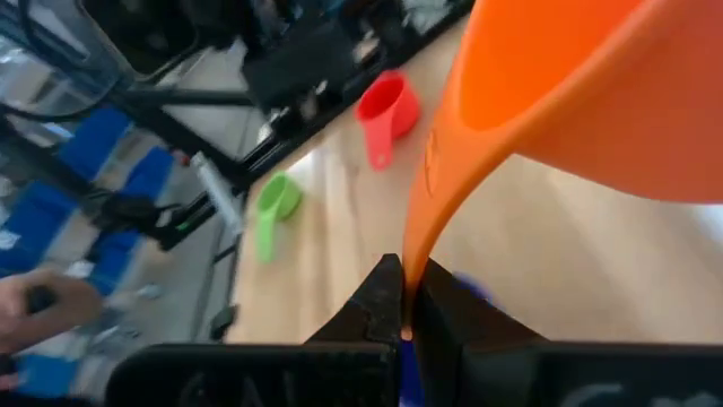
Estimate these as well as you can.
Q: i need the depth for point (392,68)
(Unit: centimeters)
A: ~52.9 centimeters
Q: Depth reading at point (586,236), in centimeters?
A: ~24.3 centimeters
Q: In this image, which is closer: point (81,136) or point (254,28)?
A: point (254,28)
